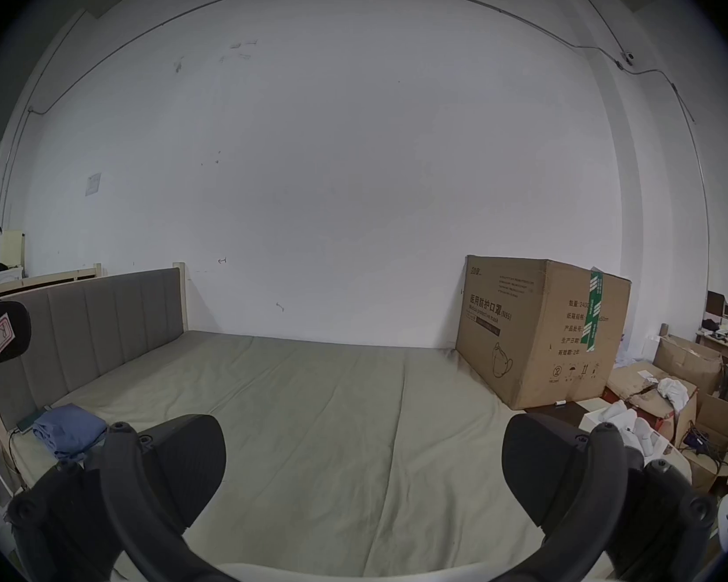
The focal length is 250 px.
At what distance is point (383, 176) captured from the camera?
113.7cm

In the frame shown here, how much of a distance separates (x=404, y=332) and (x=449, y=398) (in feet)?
1.725

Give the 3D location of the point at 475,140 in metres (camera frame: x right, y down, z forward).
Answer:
(0.596, -0.812, 1.107)

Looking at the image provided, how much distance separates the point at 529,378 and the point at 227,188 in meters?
1.549

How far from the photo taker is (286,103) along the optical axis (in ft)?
3.473

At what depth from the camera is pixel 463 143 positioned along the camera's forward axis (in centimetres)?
111.1

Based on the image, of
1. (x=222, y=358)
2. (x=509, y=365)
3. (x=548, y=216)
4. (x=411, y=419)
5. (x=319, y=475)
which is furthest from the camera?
(x=548, y=216)

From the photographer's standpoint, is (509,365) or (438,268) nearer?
(509,365)

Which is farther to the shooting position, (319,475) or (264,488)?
(319,475)

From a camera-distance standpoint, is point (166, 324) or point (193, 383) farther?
point (166, 324)

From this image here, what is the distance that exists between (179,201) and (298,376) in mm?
1172

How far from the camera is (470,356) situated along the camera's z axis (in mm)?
1054

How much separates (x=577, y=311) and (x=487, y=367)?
41.8 cm

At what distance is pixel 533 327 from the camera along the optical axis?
64.4cm

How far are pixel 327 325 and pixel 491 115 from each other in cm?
149.0

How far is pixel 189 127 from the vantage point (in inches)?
40.91

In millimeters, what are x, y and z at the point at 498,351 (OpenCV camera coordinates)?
(502, 223, 828)

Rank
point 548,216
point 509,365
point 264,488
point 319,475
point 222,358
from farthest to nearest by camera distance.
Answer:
point 548,216 > point 222,358 > point 509,365 > point 319,475 > point 264,488

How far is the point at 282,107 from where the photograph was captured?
1061 millimetres

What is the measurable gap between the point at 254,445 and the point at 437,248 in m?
1.109

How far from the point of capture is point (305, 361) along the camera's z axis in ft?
3.162

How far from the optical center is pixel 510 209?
1155mm

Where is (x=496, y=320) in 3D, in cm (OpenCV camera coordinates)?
(51.3, 11.0, 87.8)
